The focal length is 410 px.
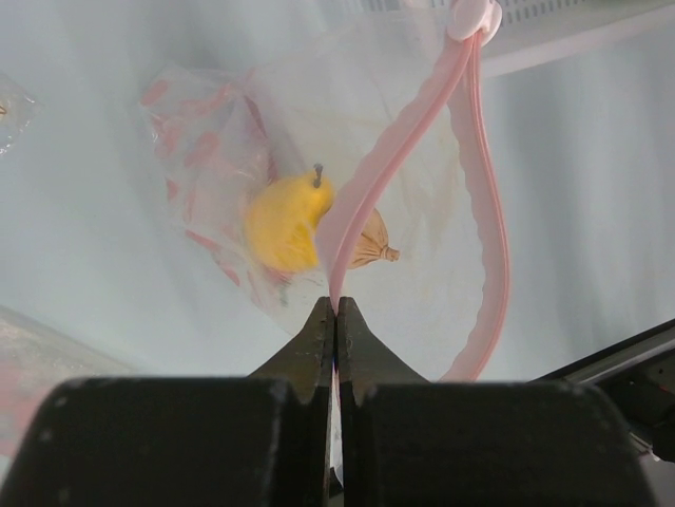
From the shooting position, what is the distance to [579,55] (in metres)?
0.427

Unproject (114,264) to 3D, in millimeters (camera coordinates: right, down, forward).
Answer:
(-202, 11, 365)

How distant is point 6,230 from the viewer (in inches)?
13.39

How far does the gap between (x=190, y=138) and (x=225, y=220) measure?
0.252ft

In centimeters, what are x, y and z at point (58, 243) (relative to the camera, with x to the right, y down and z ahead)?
(-24.4, -0.7, 35.1)

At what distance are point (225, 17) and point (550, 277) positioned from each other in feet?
1.425

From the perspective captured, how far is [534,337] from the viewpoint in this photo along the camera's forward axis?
48.5 cm

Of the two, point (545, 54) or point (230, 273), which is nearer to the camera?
point (545, 54)

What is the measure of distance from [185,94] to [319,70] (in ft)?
0.396

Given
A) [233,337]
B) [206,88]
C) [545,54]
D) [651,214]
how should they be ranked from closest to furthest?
[545,54] < [206,88] < [233,337] < [651,214]

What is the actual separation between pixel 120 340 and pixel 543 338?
1.535 feet

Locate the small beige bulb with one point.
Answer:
(371, 246)

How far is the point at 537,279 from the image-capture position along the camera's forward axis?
46.9cm

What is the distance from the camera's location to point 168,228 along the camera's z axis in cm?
36.9

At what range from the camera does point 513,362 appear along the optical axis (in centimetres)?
48.6

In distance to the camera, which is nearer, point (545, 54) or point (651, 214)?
point (545, 54)

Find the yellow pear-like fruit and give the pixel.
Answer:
[286,222]

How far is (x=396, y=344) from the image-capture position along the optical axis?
0.447 metres

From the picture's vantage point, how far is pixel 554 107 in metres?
0.432
